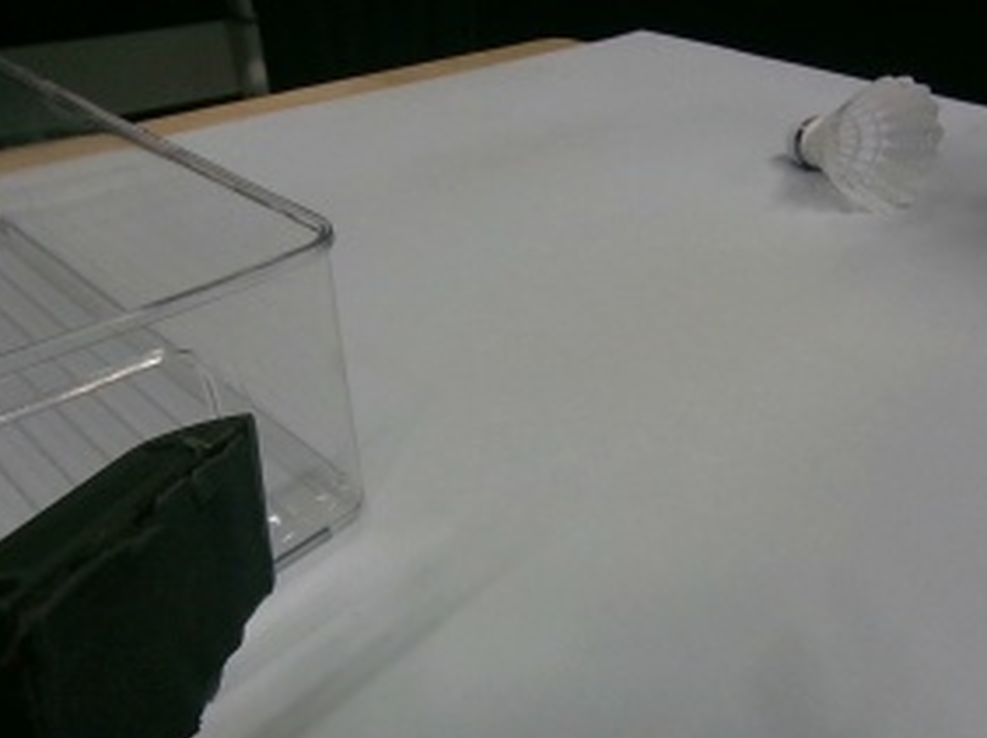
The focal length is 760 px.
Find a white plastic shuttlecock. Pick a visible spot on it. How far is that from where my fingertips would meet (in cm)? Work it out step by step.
Where the fingertips would meet: at (635, 470), depth ≈ 11.4 cm
White plastic shuttlecock: at (873, 145), depth ≈ 38.3 cm
Ahead = object depth − fingertip depth = 38.3 − 11.4 = 26.9 cm
Right of the fingertips ≈ 14.3 cm
Down from the fingertips ≈ -14.7 cm
Total distance = √(ahead² + right² + down²) = √(26.9² + 14.3² + (-14.7)²) = 33.8 cm
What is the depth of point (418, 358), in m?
0.258
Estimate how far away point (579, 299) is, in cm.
29.5
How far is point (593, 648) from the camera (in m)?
0.173
